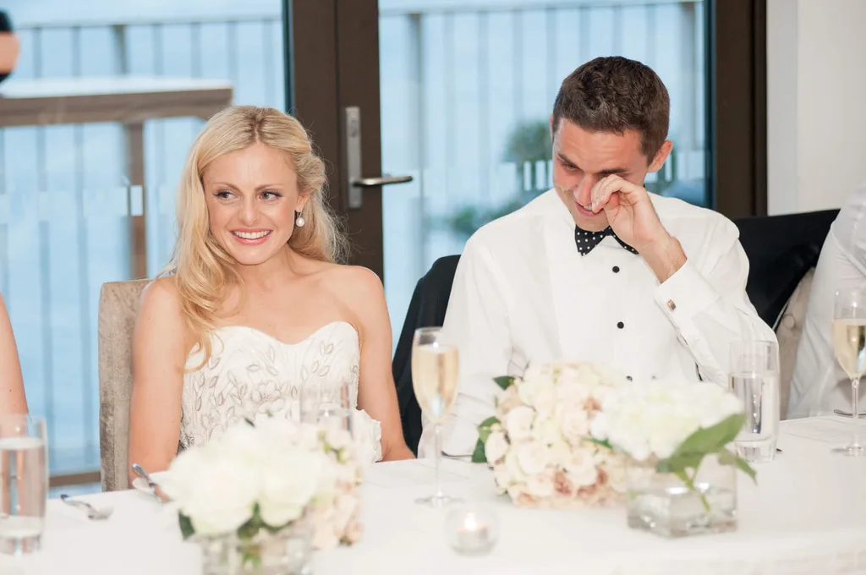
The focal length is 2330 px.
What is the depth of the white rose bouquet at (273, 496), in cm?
260.1
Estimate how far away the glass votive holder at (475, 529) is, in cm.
272.1
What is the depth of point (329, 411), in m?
2.780
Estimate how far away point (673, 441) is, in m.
2.744
